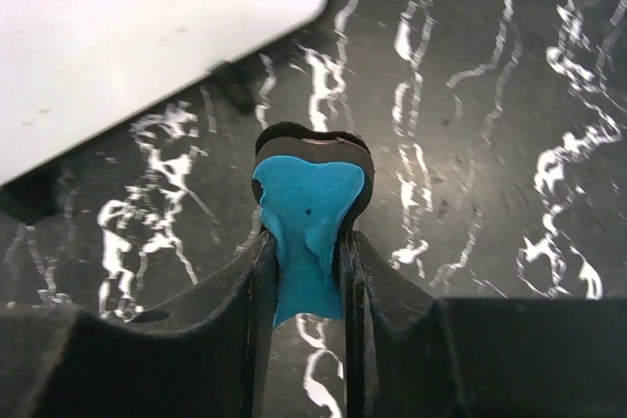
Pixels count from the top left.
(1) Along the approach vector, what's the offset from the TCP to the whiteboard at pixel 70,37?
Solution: About 11.5 cm.
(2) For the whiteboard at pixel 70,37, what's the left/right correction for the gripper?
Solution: 12.4 cm to the left.
